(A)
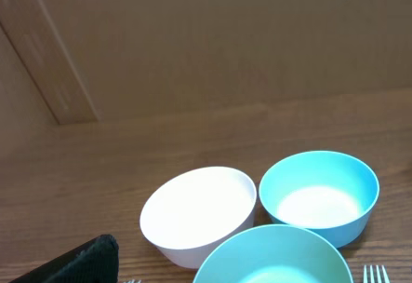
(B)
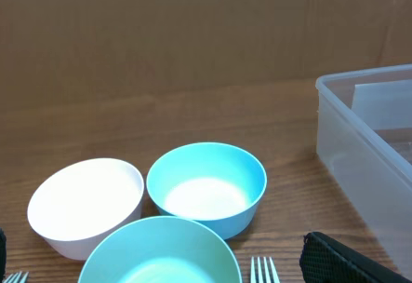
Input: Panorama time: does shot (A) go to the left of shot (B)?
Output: Yes
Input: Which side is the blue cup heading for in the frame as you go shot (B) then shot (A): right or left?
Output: Right
